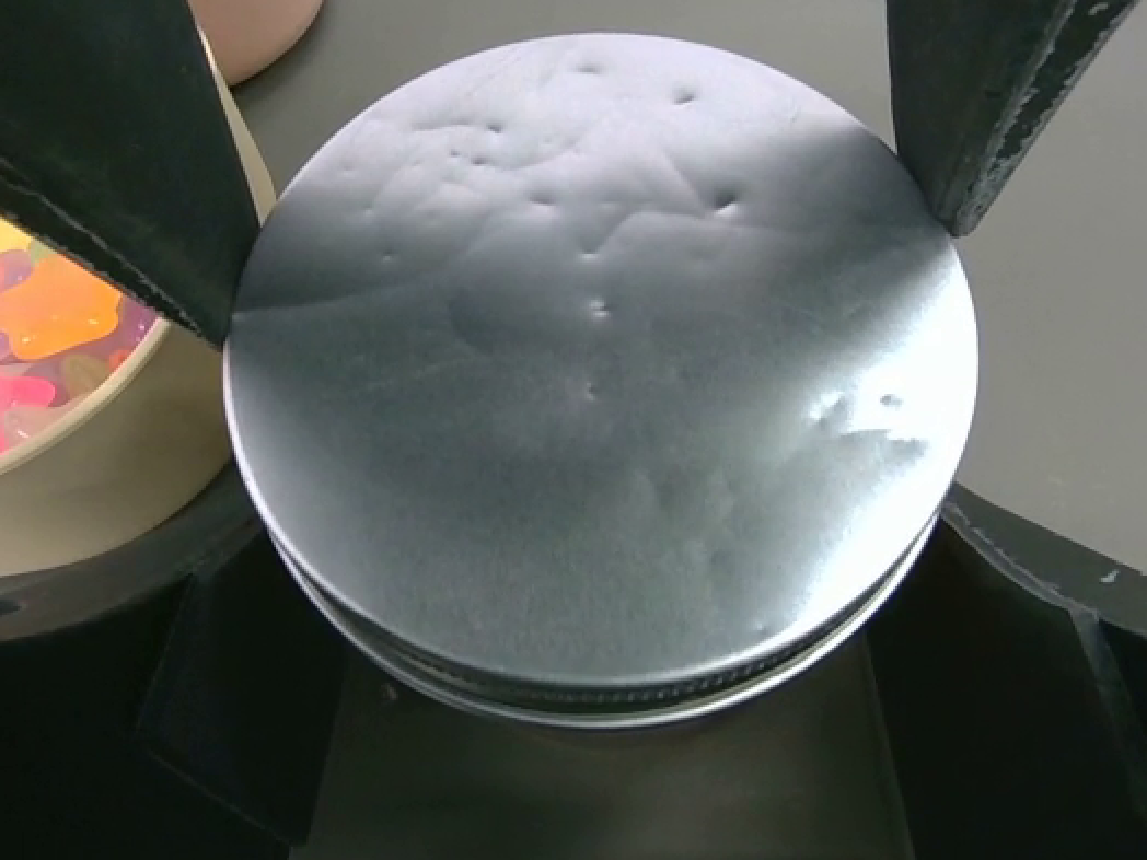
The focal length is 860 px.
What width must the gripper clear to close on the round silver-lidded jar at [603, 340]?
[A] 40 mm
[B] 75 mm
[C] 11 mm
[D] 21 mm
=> B
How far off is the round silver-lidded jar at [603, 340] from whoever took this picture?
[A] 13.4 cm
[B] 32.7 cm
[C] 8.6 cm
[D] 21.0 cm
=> C
